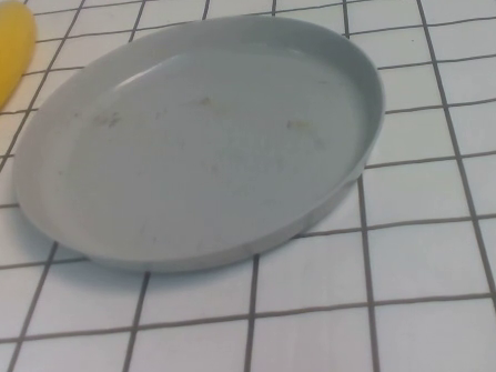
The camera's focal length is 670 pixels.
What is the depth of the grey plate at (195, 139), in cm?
33.5
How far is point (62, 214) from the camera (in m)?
0.33
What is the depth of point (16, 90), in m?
0.43
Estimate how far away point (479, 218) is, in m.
0.30
